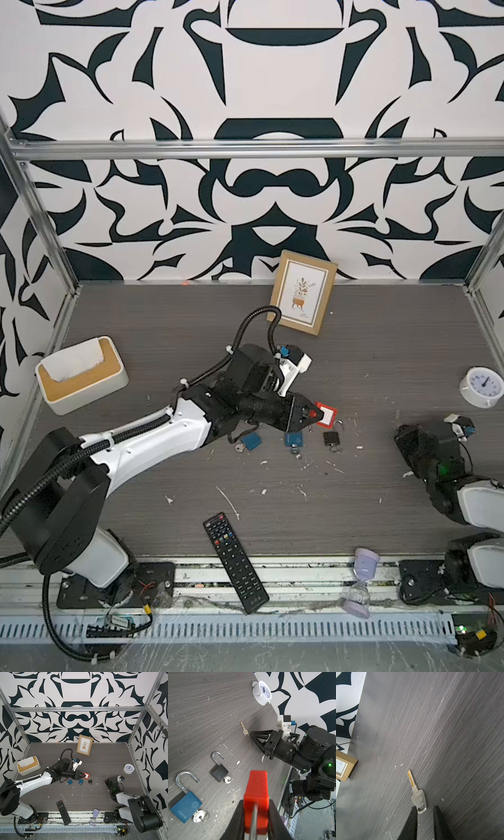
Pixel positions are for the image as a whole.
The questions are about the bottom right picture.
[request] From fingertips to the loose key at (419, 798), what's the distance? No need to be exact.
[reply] 21 mm
